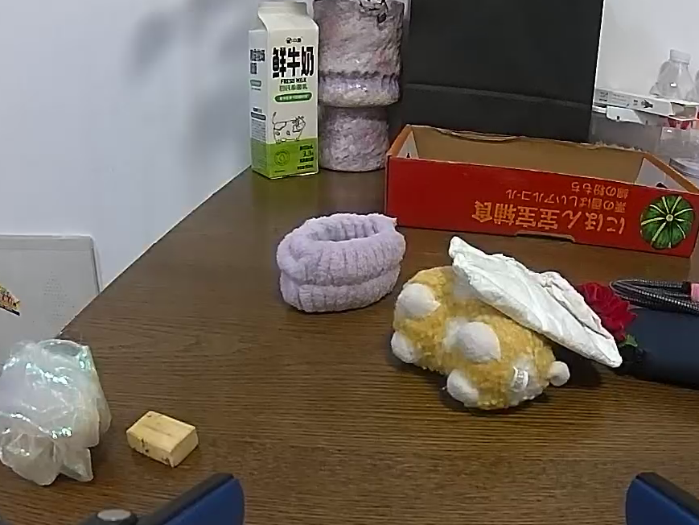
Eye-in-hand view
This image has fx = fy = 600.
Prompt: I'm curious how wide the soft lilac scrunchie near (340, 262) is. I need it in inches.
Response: 3.6 inches

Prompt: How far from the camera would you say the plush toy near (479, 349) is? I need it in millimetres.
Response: 299 millimetres

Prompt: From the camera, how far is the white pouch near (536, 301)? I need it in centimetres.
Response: 31.9 centimetres

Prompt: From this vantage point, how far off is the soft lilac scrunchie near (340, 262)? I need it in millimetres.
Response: 389 millimetres

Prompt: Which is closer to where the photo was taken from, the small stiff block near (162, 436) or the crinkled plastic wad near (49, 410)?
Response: the crinkled plastic wad

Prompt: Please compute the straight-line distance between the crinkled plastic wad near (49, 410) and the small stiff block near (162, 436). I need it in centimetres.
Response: 5.9 centimetres

